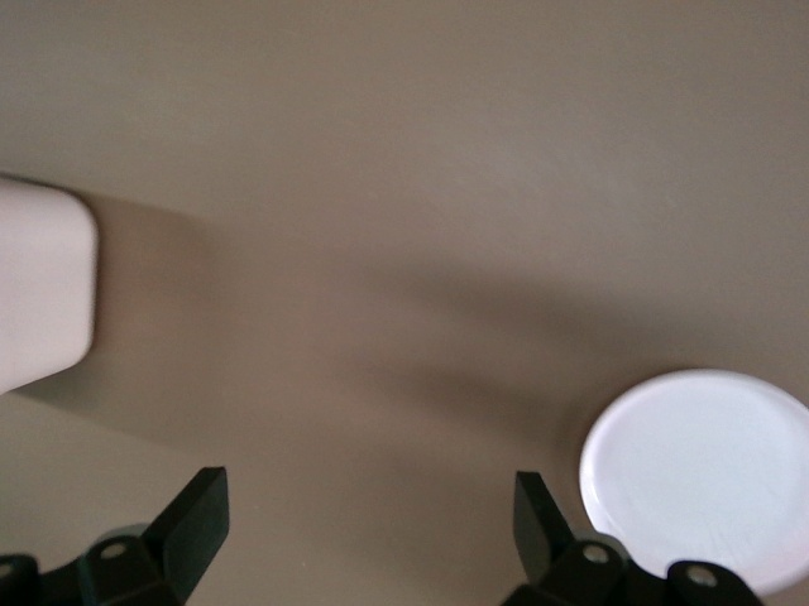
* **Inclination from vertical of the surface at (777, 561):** 57°
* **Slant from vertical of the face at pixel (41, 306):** 12°
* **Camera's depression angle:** 73°
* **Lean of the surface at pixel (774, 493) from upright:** 87°
